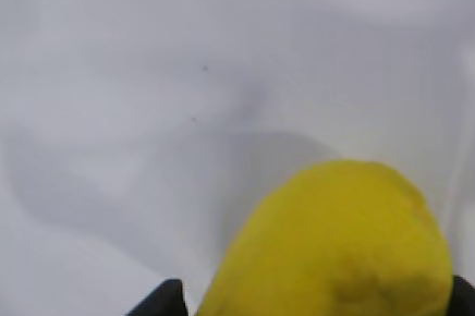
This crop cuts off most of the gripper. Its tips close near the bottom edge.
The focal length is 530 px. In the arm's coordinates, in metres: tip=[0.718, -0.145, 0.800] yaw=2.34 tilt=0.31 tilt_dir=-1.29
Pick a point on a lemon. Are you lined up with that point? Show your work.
Lemon: pixel (319, 315)
Going straight down, the gripper lands at: (310, 314)
Error right in the image: about 0.008 m
Error up in the image: about 0.014 m
Image right, in the arm's axes = (cos(yaw), sin(yaw)) = (cos(2.34), sin(2.34)) = (-0.696, 0.718)
Image up, in the arm's axes = (-sin(yaw), cos(yaw)) = (-0.718, -0.696)
Move = error right * image right + error up * image up = 0.008 * (-0.696, 0.718) + 0.014 * (-0.718, -0.696) = (-0.016, -0.004) m
Goal = tip + move = (0.718, -0.145) + (-0.016, -0.004) = (0.702, -0.149) m
Distance to move = sqrt((-0.016)^2 + (-0.004)^2) = 0.016 m
Lined up (within 0.02 m)? 0.016 < 0.02, so yes
